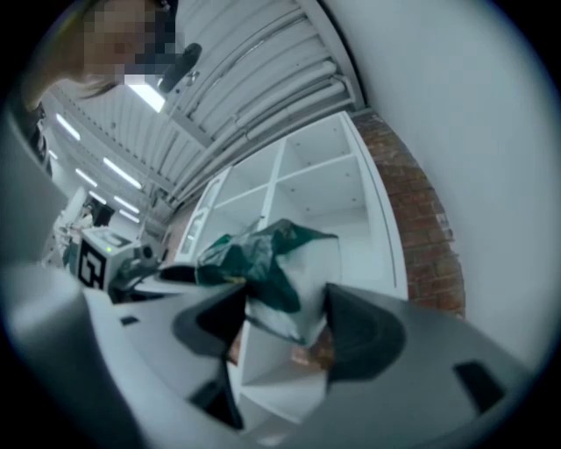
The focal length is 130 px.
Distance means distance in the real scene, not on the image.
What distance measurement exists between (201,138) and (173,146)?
846 mm

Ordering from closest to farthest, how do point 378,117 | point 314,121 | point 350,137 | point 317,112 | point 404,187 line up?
1. point 350,137
2. point 404,187
3. point 378,117
4. point 317,112
5. point 314,121

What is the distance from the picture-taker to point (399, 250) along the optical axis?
6.60 inches

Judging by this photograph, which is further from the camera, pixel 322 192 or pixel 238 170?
pixel 238 170

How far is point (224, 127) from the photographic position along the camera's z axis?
1422mm

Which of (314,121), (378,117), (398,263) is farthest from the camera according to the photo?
(314,121)

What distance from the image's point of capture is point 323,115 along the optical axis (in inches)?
36.86

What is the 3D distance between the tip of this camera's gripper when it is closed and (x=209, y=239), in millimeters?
611

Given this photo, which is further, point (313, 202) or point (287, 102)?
point (287, 102)

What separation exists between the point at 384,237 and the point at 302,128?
0.575 m

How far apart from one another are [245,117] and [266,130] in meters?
0.249

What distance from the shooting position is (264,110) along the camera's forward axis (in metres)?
0.927

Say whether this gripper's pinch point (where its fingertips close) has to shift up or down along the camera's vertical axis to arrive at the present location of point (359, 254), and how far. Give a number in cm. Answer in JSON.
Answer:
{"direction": "down", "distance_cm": 6.1}

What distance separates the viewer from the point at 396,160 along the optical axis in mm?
526

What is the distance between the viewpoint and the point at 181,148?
1733 millimetres

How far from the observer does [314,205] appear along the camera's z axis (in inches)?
20.03

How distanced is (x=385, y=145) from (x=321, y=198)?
609 mm

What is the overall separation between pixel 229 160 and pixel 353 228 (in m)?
1.622

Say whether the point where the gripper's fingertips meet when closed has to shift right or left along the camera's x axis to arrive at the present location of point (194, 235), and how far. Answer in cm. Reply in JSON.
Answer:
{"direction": "left", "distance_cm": 50.1}

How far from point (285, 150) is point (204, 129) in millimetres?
1710

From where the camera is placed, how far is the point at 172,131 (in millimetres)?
1429

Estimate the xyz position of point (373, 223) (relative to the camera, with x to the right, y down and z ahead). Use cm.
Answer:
(21.8, 0.5, 28.1)

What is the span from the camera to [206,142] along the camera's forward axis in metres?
1.496

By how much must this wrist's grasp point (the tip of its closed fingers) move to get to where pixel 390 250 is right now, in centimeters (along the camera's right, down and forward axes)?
(18.1, -0.6, 7.0)

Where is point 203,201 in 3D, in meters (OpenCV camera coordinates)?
(-0.534, -0.134, 0.807)

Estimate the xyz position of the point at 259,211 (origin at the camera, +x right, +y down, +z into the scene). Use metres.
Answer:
(-0.113, -0.044, 0.615)

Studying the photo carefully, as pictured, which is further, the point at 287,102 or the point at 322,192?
the point at 287,102
